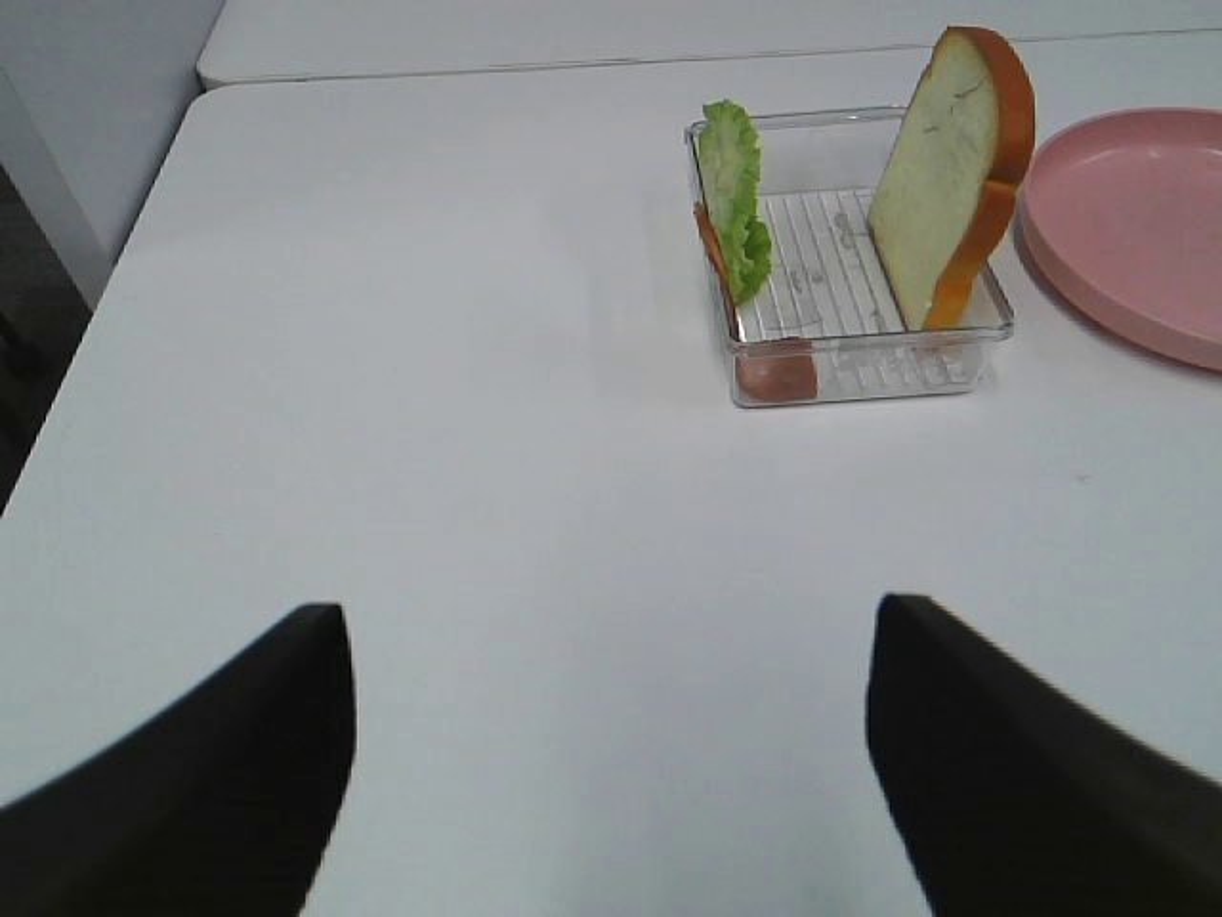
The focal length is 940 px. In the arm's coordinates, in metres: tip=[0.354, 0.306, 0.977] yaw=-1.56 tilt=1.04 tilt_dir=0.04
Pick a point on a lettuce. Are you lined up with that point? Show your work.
Lettuce: pixel (736, 191)
Where the gripper would land if lowered vertically: below the picture
Offset right in the picture ≈ 0.063 m
Offset up in the picture ≈ 0.340 m
Picture right, in the arm's axes = (cos(yaw), sin(yaw)) = (cos(-1.56), sin(-1.56)) = (0.011, -1.000)
Picture up, in the arm's axes = (-sin(yaw), cos(yaw)) = (1.000, 0.011)
Move = offset right × picture right + offset up × picture up = 0.063 × (0.011, -1.000) + 0.340 × (1.000, 0.011) = (0.341, -0.059) m
New position = tip + move = (0.354, 0.306) + (0.341, -0.059) = (0.695, 0.247) m
Distance to move = √(0.341² + (-0.059)²) = 0.346 m
Lined up (within 0.02 m)? 0.346 ≥ 0.02, so no
